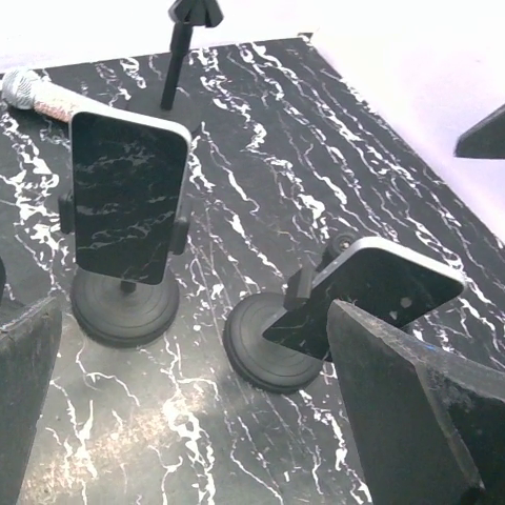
**How wide is the phone at column 128, row 146 where the fingers would close on it?
a: 124 millimeters b: 225 millimeters c: 38 millimeters d: 68 millimeters**
d

